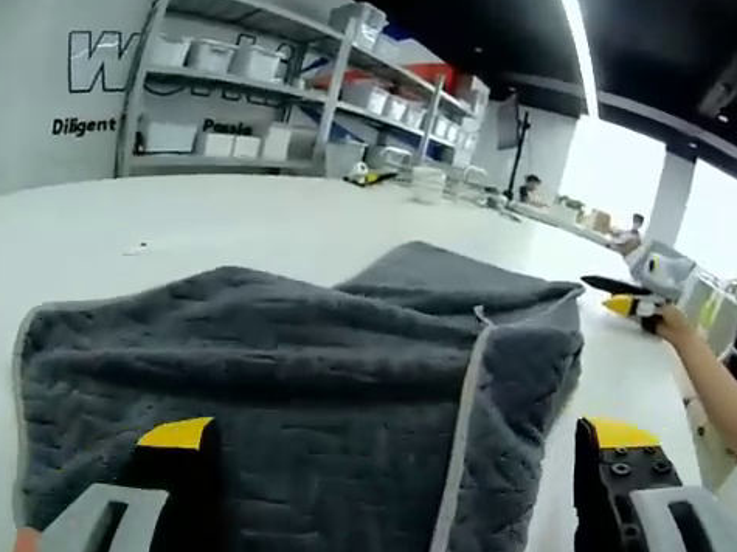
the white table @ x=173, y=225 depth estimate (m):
0.413
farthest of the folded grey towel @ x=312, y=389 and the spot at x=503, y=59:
spot at x=503, y=59
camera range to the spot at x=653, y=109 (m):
3.234
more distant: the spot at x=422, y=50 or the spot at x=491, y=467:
spot at x=422, y=50
